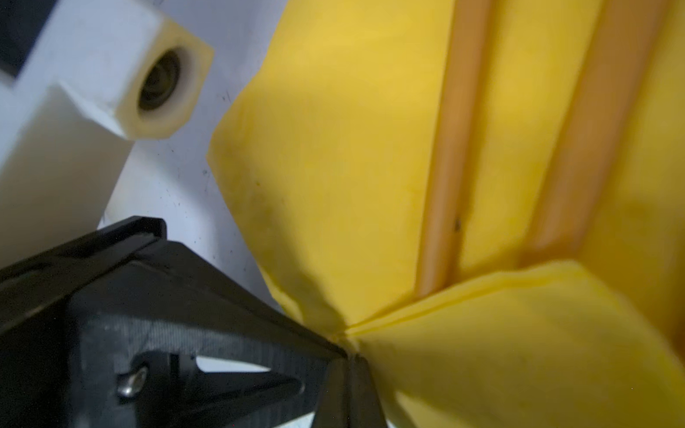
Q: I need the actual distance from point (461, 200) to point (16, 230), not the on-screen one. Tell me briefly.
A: Looks like 11.2 centimetres.
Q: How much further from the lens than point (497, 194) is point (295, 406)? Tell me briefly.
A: Point (295, 406) sits 3.8 centimetres further back.
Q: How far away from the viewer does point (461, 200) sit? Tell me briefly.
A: The depth is 6.6 centimetres.
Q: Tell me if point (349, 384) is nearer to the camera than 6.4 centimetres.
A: No.
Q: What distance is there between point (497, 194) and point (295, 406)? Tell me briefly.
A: Straight line: 8.8 centimetres.
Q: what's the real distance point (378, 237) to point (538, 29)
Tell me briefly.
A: They're about 5.5 centimetres apart.
